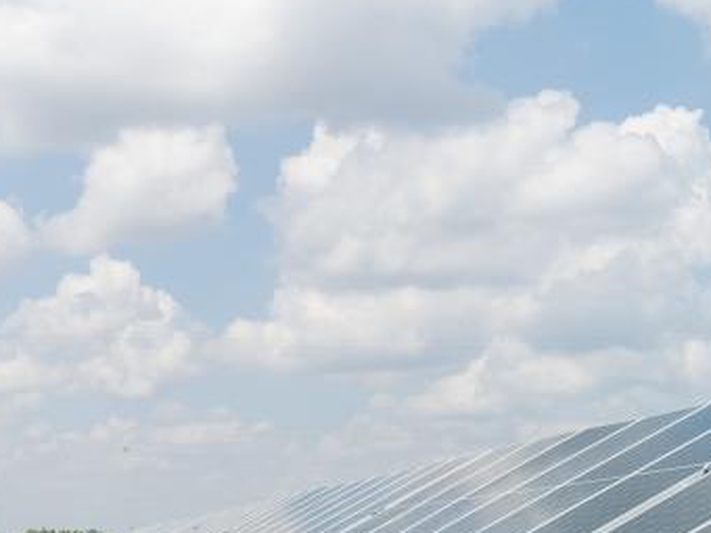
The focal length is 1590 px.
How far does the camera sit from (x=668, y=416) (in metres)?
13.1

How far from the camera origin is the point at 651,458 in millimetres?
11316

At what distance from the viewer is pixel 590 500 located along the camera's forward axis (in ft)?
34.6

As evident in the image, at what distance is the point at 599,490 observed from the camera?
1089cm

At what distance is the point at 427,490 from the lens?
52.5ft

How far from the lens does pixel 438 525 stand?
12440mm

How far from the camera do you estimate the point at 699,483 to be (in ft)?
31.2

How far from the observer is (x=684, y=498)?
30.3ft

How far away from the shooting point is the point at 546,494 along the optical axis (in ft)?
38.8
